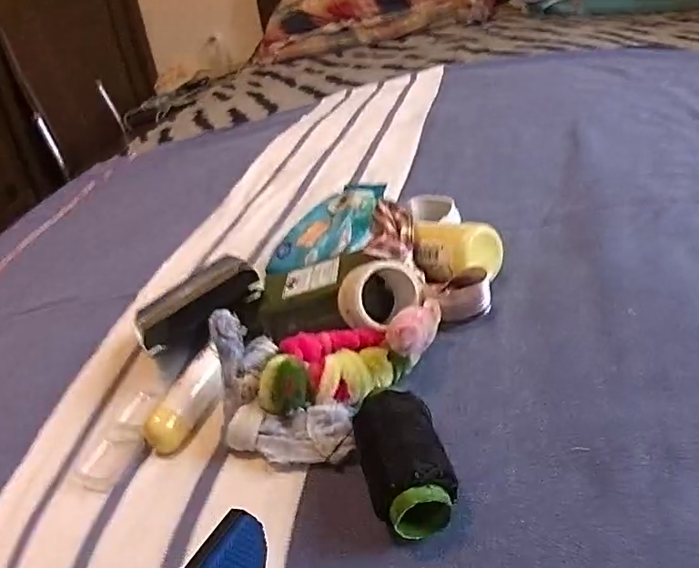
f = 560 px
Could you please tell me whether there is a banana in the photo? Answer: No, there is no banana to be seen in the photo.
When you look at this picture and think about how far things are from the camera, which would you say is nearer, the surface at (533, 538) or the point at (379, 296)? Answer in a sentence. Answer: In the depth comparison of the surface at (533, 538) and the point at (379, 296), the closer one is the surface at (533, 538).
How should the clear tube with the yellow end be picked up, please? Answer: Please grip it gently around the middle of its sides, so that it isn't crushed and doesn't slip.
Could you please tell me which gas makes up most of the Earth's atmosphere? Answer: Nitrogen makes up most of the Earth's atmosphere.
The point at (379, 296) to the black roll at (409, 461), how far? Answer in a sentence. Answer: A straight line from the point at (379, 296) to the black roll at (409, 461) would be 107 millimetres long.
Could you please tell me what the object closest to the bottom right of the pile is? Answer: It is a spool of black thread wound on a green core.
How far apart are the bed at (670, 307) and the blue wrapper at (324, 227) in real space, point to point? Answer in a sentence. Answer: In the real scene, the bed at (670, 307) and the blue wrapper at (324, 227) are separated by 207 millimetres, point to point.
